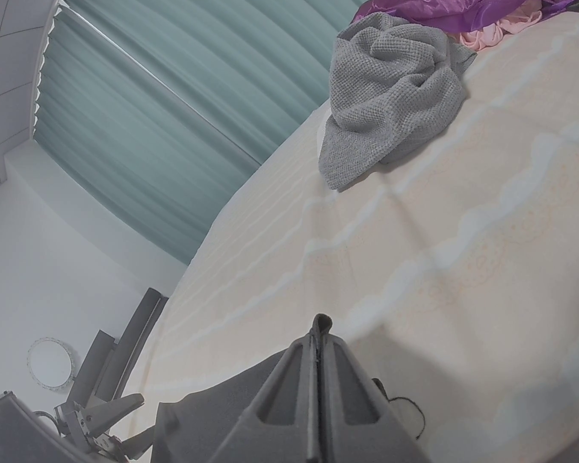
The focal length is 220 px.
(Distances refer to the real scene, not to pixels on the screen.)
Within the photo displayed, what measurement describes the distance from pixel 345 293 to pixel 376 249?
3.5 centimetres

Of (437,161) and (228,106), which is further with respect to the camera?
(228,106)

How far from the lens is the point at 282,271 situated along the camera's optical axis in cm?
23.0

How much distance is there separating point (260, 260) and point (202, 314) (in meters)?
0.18

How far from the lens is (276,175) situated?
62.3 cm

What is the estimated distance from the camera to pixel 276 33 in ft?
3.35

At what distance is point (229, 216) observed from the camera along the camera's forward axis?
0.91m

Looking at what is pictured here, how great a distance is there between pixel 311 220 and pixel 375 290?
0.403 ft

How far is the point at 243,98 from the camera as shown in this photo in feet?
4.25

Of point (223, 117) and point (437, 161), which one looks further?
point (223, 117)

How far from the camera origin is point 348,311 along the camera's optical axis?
12.5 cm

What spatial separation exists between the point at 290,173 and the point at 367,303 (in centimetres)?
40.2

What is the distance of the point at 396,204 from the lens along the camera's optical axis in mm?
145

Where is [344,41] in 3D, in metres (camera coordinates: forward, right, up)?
(0.172, 0.050, 0.188)

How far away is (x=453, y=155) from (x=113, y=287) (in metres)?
2.80

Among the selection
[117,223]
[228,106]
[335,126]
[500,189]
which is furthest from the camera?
[117,223]

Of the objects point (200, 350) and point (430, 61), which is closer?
point (430, 61)

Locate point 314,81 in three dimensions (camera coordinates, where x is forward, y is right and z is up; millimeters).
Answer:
(1180, 136, 911)

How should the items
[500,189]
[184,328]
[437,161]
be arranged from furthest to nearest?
[184,328], [437,161], [500,189]

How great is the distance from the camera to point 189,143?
60.82 inches

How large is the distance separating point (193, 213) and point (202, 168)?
1.609ft

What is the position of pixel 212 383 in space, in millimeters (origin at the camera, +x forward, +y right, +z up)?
(204, -85, -160)

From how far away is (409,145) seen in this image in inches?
6.12
